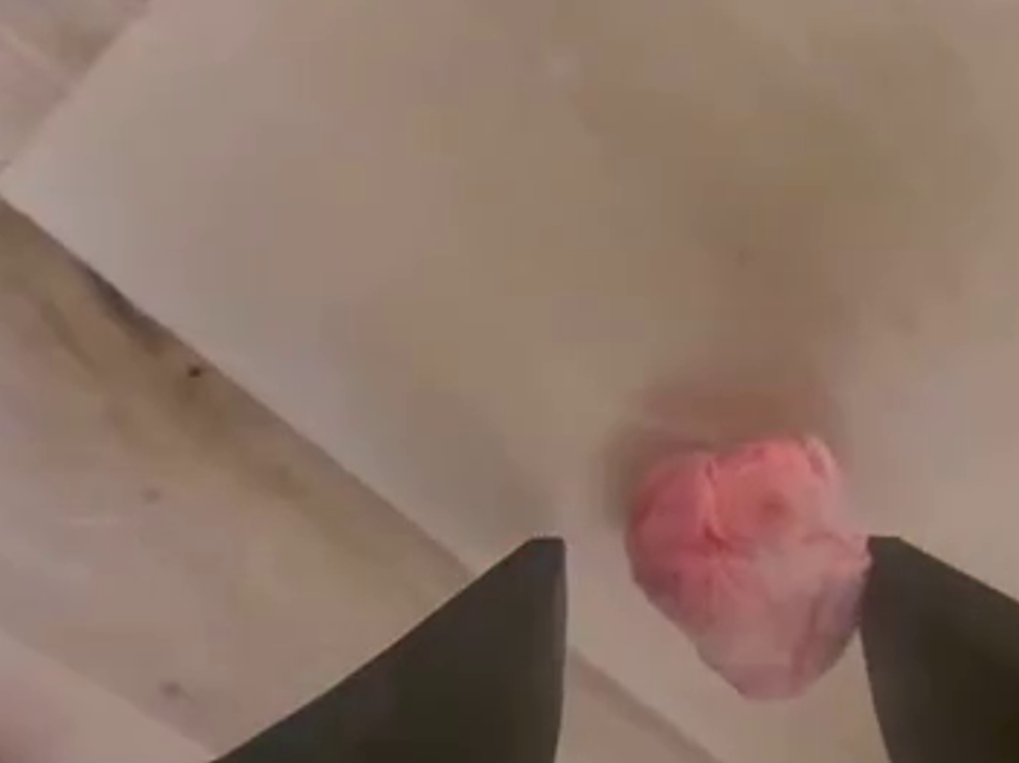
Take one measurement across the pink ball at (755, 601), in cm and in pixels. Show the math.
Real size ≈ 3.1 cm
Edge pixels: (731, 446), (770, 698)
Size in the image = sqrt((770 - 731)^2 + (698 - 446)^2) = 255 px
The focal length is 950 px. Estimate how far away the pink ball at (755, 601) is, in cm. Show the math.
Distance = focal length * real size / size in the image = 950 * 3.1 / 255 = 11.5 cm
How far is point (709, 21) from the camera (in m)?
0.099
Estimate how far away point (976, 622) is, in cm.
8.3
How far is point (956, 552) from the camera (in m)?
0.138
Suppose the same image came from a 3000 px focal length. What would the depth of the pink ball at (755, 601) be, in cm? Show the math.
Distance = focal length * real size / size in the image = 3000 * 3.1 / 255 = 36.5 cm
